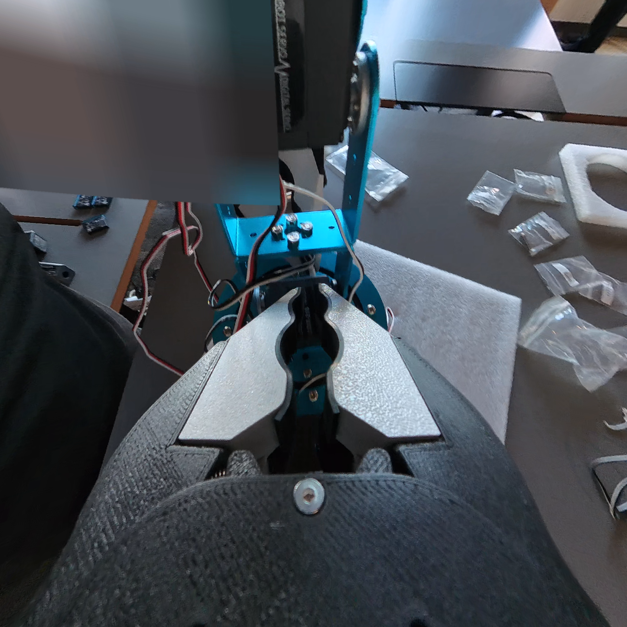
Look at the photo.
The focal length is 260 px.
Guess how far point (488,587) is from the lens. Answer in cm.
4.0
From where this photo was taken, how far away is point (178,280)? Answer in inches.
10.9
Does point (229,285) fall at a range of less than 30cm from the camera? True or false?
true
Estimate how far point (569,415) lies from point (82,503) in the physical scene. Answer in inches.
17.3
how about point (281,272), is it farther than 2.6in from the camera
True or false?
true
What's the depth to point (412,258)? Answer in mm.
296
